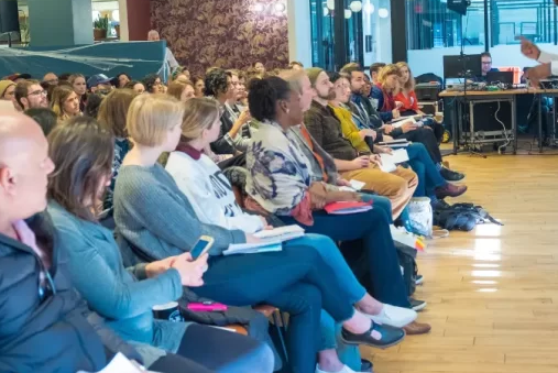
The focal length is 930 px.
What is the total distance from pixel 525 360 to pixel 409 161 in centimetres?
309

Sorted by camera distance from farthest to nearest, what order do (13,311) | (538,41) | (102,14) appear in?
(102,14), (538,41), (13,311)

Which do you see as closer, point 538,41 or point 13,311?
point 13,311

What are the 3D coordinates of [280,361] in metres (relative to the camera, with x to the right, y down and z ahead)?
(0.00, 0.62, 3.33)

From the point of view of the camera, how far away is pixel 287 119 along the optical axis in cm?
439

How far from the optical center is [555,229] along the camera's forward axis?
665 centimetres

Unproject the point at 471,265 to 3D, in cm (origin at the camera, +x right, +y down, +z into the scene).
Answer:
(119, 49, 574)

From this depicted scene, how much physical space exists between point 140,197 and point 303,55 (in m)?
12.1

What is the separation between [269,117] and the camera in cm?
438

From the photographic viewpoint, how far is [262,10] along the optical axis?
581 inches

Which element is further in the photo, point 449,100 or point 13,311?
point 449,100

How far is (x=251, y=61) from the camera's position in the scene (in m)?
14.9

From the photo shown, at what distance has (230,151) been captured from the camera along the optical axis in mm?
5609

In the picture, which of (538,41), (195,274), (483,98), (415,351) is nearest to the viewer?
(195,274)

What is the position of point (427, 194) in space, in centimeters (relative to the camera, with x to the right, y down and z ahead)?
(117, 6, 731)

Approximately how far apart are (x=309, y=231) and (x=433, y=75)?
397 inches

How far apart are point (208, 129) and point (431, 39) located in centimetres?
1187

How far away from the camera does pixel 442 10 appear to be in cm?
1491

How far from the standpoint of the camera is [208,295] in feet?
11.2

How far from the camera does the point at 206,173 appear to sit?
367 cm

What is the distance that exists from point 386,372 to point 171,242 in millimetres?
1273

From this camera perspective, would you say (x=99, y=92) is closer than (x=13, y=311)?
No

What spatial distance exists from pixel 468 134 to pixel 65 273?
410 inches
